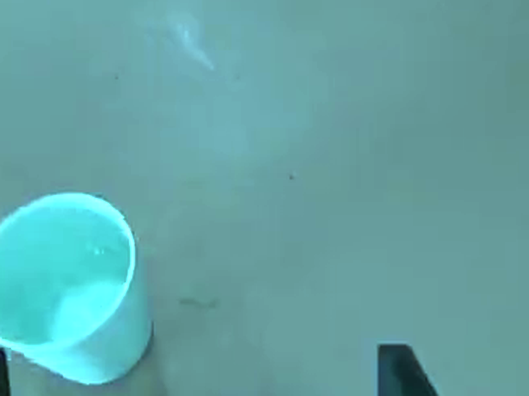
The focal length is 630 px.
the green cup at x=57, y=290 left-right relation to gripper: Left.
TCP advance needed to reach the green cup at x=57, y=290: 18cm.
